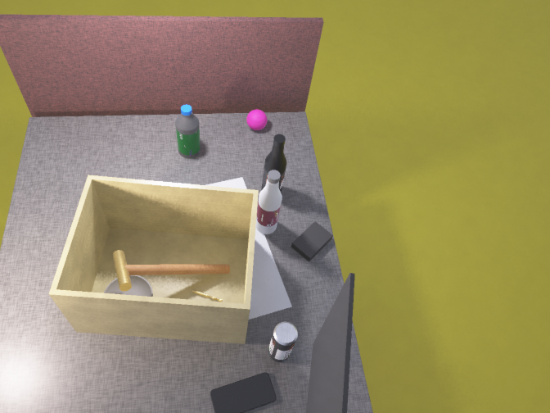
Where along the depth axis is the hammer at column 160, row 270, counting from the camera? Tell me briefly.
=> Around 112.4 centimeters.
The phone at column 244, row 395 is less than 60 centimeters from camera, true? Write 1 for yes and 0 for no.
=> 0
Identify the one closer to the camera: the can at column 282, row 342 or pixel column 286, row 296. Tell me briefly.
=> The nearer one is the can at column 282, row 342.
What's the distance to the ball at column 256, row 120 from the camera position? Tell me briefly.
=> The depth is 148.2 centimeters.
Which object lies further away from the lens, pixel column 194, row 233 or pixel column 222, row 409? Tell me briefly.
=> Farther: pixel column 194, row 233
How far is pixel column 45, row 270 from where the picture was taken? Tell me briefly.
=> Its depth is about 119.2 centimeters.
